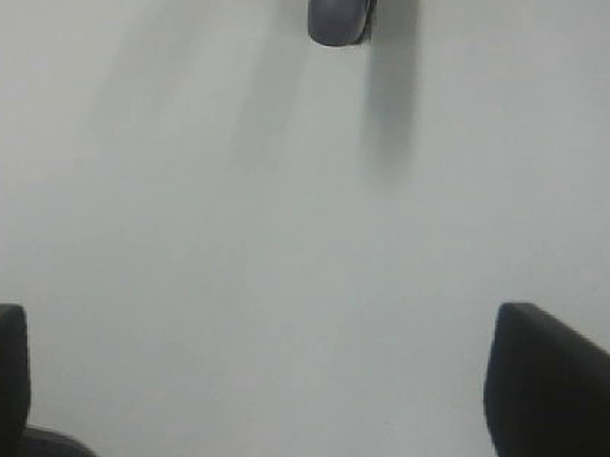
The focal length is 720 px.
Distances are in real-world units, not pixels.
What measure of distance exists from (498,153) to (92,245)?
9.77 inches

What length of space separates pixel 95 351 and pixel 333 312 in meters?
0.123

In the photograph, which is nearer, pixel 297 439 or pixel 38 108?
pixel 297 439

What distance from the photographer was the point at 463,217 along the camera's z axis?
42.0 cm

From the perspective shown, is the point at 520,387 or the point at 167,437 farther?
the point at 167,437

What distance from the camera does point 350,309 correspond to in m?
0.384

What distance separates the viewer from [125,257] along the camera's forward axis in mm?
394

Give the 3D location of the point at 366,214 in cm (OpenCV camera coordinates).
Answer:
(3.5, -0.8, 41.8)

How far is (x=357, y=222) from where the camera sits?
1.360 feet

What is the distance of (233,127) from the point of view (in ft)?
1.478

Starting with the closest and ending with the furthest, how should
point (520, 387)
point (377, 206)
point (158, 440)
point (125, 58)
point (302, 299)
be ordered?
point (520, 387), point (158, 440), point (302, 299), point (377, 206), point (125, 58)

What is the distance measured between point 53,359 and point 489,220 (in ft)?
0.814

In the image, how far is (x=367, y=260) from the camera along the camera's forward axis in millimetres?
401

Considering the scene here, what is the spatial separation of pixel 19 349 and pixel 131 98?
0.367m

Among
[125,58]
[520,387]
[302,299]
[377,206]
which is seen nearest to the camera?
[520,387]

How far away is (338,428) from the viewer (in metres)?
0.351

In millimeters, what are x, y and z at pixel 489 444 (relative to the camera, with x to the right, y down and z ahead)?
(85, 99, 351)

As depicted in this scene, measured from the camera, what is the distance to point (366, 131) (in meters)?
0.453

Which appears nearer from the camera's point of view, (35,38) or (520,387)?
(520,387)

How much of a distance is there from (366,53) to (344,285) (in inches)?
7.22

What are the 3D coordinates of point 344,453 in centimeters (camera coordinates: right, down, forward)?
(1.8, 10.3, 34.5)

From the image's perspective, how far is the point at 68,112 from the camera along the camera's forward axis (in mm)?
450

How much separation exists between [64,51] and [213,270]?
0.679 feet
